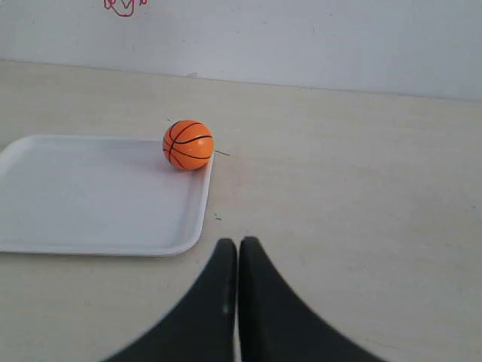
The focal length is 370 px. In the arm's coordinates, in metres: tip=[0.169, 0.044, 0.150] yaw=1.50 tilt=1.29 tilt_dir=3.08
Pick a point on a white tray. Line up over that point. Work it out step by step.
White tray: at (89, 204)
Spot straight below the gripper: below the picture
Gap right in the picture ~ -0.160 m
Gap up in the picture ~ 0.219 m
Picture right, in the arm's axes = (cos(yaw), sin(yaw)) = (cos(1.50), sin(1.50)) = (0.071, 0.997)
Picture up, in the arm's axes = (-sin(yaw), cos(yaw)) = (-0.997, 0.071)
Move = gap right * picture right + gap up * picture up = -0.160 * (0.071, 0.997) + 0.219 * (-0.997, 0.071) = (-0.230, -0.144) m
Goal = tip + move = (0.169, 0.044) + (-0.230, -0.144) = (-0.061, -0.100) m
Length of the move = sqrt((-0.230)**2 + (-0.144)**2) = 0.271 m
Lined up already (within 0.02 m)? 0.271 >= 0.02, so no
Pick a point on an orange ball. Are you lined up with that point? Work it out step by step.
Orange ball: at (188, 145)
Spot straight below the gripper: below the picture
Gap right in the picture ~ -0.056 m
Gap up in the picture ~ 0.269 m
Picture right, in the arm's axes = (cos(yaw), sin(yaw)) = (cos(1.50), sin(1.50)) = (0.071, 0.997)
Picture up, in the arm's axes = (-sin(yaw), cos(yaw)) = (-0.997, 0.071)
Move = gap right * picture right + gap up * picture up = -0.056 * (0.071, 0.997) + 0.269 * (-0.997, 0.071) = (-0.272, -0.037) m
Goal = tip + move = (0.169, 0.044) + (-0.272, -0.037) = (-0.103, 0.007) m
Length of the move = sqrt((-0.272)**2 + (-0.037)**2) = 0.275 m
Lined up (within 0.02 m)? 0.275 >= 0.02, so no
